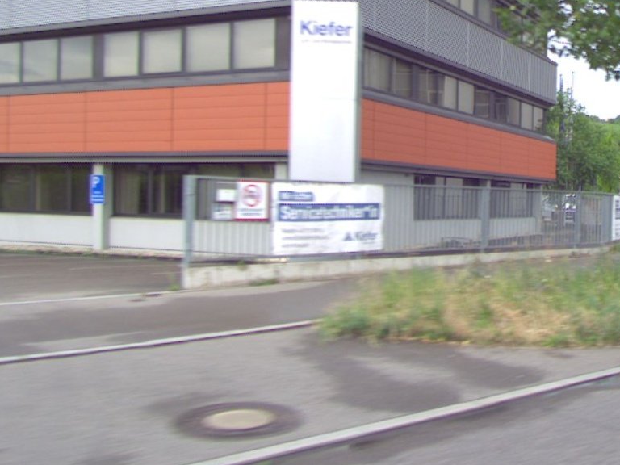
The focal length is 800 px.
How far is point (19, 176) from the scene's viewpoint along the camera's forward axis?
30.3 metres

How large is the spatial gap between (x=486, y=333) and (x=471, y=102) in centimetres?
2587

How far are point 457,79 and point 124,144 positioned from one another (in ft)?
43.3

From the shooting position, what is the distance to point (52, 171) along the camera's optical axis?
29499 millimetres

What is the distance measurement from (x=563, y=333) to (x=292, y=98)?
787 centimetres

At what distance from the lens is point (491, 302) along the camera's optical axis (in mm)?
8953

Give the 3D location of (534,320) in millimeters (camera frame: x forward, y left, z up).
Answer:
(9006, -2593, -983)

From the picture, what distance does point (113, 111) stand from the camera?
25951 millimetres

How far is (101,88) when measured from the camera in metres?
26.2

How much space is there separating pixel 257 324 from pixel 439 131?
21.3 m

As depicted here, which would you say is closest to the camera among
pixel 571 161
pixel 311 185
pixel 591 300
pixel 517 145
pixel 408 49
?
pixel 591 300

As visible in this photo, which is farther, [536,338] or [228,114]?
[228,114]

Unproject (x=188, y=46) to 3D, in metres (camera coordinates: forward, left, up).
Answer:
(24.99, 3.49, 5.37)

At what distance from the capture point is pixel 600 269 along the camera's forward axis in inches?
427

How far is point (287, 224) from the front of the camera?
13.5 metres

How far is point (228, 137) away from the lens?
2343 cm

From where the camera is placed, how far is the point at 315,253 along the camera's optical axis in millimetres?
13855

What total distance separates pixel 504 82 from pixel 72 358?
97.7 ft

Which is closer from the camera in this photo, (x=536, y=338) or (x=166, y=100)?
(x=536, y=338)

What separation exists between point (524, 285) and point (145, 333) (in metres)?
4.80

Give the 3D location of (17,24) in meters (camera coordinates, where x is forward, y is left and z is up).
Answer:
(28.49, 9.34, 6.58)

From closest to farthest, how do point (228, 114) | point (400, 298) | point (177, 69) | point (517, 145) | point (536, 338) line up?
point (536, 338) → point (400, 298) → point (228, 114) → point (177, 69) → point (517, 145)

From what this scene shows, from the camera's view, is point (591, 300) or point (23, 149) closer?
point (591, 300)
